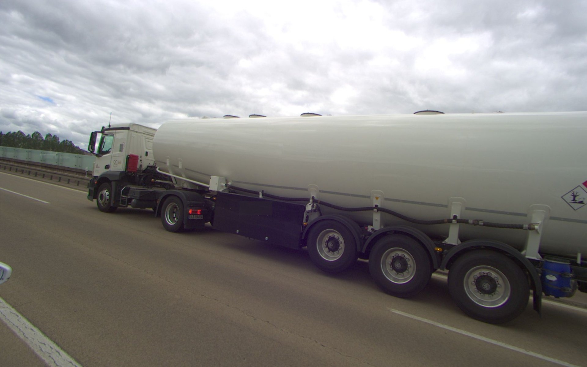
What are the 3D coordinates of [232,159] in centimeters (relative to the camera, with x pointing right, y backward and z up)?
(-155, -756, 77)

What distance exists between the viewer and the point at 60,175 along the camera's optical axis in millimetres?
20107

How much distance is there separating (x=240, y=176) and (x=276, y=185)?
3.81ft

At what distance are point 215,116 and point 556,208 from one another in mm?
8071

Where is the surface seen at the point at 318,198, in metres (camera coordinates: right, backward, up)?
(0.51, -6.36, -0.13)

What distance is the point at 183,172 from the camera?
8.97 metres

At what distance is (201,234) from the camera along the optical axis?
8.29 metres

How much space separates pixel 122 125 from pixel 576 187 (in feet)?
38.4

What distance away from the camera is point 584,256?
4630 millimetres

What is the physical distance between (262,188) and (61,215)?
20.6 feet

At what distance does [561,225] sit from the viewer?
4.37m

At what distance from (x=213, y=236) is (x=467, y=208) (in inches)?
251

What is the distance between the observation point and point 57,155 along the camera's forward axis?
23.8 meters

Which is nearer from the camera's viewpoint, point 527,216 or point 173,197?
point 527,216

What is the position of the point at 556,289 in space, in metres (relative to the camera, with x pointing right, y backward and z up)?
(4.03, -4.65, -1.45)

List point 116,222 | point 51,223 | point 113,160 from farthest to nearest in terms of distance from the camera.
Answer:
point 113,160
point 116,222
point 51,223

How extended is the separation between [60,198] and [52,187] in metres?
6.59

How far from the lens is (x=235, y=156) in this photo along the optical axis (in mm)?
7481

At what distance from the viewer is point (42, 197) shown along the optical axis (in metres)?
13.1

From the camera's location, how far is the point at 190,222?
840cm

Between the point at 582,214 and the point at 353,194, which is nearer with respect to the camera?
the point at 582,214

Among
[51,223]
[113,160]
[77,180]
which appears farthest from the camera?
[77,180]

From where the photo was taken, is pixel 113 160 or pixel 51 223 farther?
pixel 113 160
